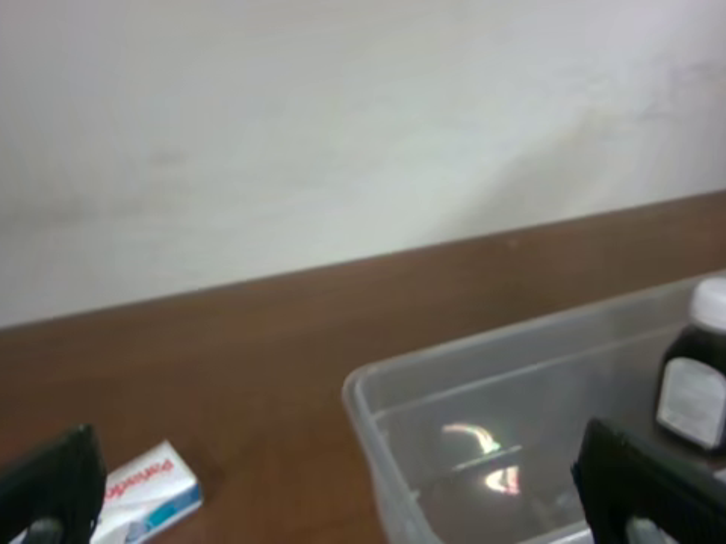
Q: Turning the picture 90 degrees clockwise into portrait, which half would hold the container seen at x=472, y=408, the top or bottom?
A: bottom
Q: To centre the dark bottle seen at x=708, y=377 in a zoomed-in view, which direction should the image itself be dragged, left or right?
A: left
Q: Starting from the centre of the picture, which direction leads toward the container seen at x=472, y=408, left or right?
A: right
